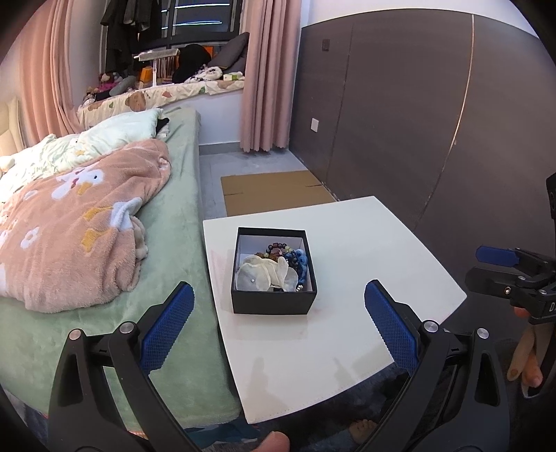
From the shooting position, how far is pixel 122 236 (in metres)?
0.298

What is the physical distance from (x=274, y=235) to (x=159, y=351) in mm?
277

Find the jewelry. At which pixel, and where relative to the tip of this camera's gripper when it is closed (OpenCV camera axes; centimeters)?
(275, 269), offset (-0.4, 2.9, 15.7)

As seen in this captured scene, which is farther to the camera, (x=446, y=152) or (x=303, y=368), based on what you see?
(x=446, y=152)

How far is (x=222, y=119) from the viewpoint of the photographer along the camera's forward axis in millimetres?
1620

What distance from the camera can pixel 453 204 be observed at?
0.585m

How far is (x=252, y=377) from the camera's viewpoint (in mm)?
207

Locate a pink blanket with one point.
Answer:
(80,223)

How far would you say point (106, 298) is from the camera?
0.237 meters

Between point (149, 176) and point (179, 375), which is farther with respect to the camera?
point (149, 176)

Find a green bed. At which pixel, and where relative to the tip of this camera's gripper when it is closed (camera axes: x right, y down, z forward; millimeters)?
(181, 216), offset (-210, -51, 301)

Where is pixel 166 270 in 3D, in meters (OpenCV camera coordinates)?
(-0.187, 0.078, 0.318)

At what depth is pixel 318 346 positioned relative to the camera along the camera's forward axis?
24.6 cm

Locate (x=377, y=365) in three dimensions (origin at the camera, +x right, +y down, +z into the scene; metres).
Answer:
(0.134, 0.193, 0.219)

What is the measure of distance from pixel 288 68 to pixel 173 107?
979mm

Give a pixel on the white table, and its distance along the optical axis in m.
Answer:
[348, 348], 0.244 m

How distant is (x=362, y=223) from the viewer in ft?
1.508

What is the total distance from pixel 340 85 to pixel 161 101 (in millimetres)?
1340

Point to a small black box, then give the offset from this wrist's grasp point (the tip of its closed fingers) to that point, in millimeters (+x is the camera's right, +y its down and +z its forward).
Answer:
[274, 303], offset (-5, 66, 128)

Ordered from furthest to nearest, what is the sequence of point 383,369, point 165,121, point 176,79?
point 176,79, point 165,121, point 383,369

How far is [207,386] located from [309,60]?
1847 mm

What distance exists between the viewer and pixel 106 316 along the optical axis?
0.224 meters
